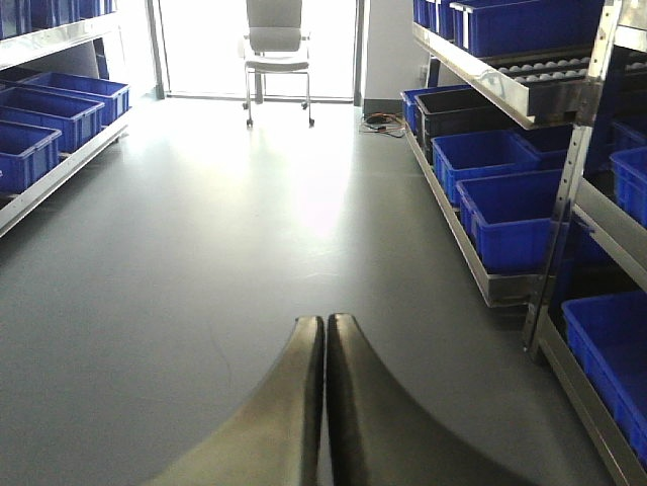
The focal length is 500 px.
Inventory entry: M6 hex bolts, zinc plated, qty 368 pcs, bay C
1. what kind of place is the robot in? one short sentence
It's an indoor aisle with a smooth grey floor and storage on both sides.
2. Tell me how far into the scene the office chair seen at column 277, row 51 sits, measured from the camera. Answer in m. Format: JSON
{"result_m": 3.95}
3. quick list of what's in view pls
metal shelving, blue bins, a chair, some cables, gripper fingers
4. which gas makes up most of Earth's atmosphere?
nitrogen
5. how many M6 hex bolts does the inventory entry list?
368 pcs
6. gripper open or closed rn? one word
Closed
